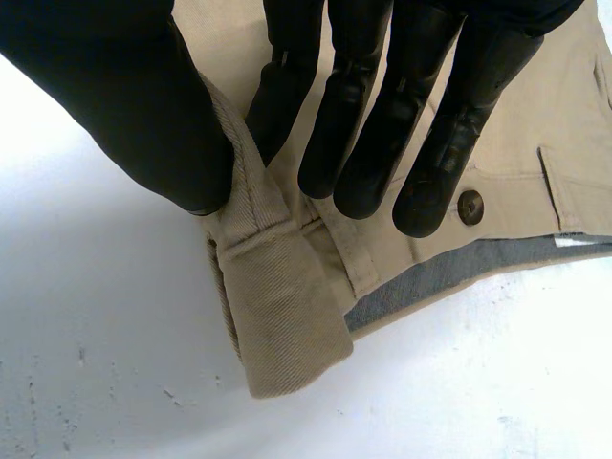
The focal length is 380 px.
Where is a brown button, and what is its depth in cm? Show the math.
Position in the image: (469, 205)
Edge pixels: (470, 190), (470, 226)
Span in pixels = 226 - 190 = 36 px
Actual span ≈ 2.2 cm
Distance from the camera = focal length · actual span / span in pixels = 380 · 2.2 / 36 = 23.2 cm
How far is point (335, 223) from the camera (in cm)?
17.2
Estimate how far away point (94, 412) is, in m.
0.127
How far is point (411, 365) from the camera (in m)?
0.176
